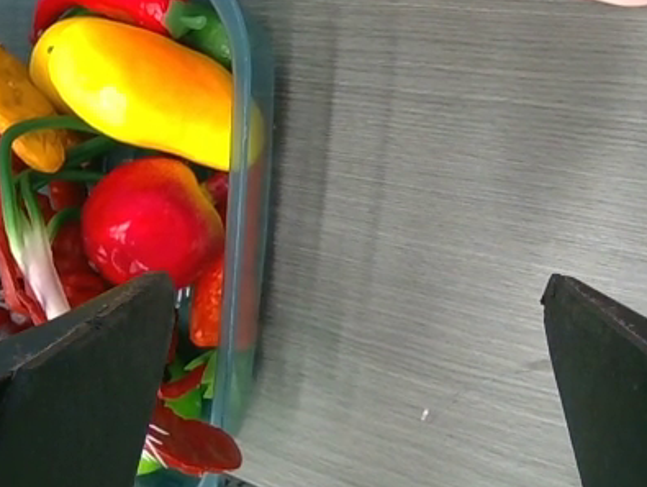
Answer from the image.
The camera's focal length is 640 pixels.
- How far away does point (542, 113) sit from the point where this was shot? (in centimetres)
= 32.0
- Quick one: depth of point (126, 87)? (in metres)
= 0.327
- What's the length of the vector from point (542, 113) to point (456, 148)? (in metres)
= 0.050
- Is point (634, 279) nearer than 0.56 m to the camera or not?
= yes
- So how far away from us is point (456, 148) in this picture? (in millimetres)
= 346
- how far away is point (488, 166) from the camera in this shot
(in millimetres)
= 339
